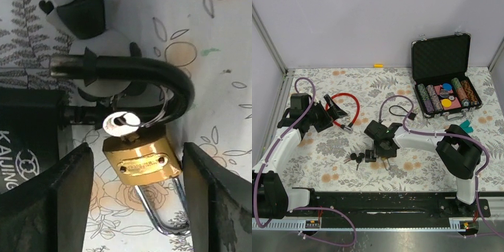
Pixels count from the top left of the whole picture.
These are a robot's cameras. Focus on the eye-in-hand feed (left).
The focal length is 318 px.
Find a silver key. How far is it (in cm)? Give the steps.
Pixel: (122, 122)
Endpoints: (102, 124), (140, 124)
Span in the image = 140 - 102 = 38 px
Actual span ~ 1.5 cm
Depth = focal length * actual span / span in the image = 318 * 1.5 / 38 = 12.6 cm
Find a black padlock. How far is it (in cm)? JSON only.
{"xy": [1, 148], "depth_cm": 13.1}
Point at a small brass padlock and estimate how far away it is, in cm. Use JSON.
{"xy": [142, 157], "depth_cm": 14.1}
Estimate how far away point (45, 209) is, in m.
0.08
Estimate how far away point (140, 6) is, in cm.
12.1
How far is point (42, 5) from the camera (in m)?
0.12
